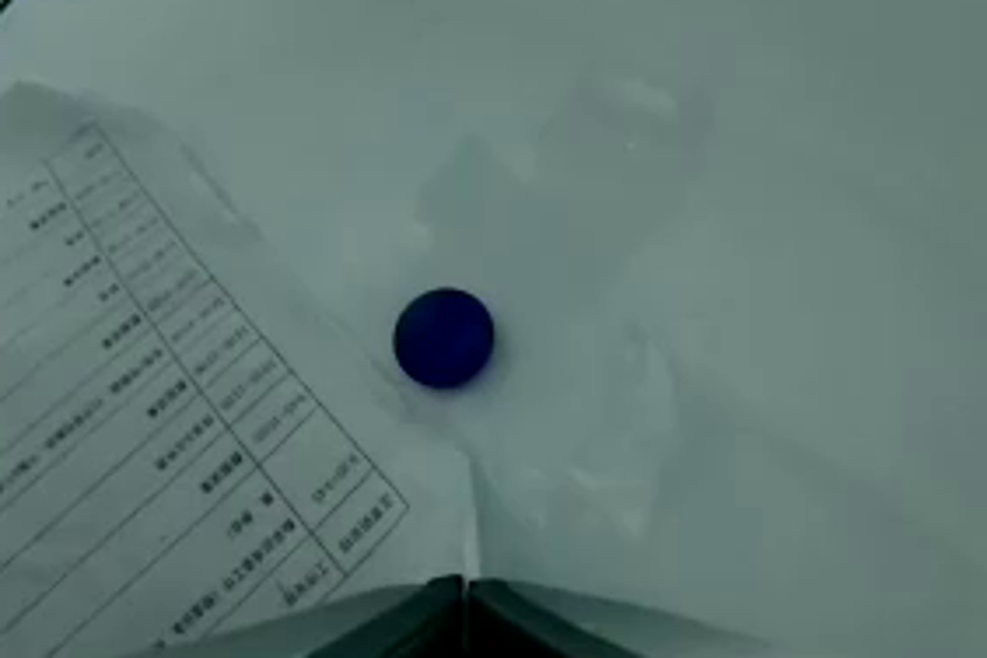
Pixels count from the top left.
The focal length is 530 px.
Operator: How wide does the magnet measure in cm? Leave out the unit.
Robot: 3.2
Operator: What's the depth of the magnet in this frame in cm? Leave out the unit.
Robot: 16.0
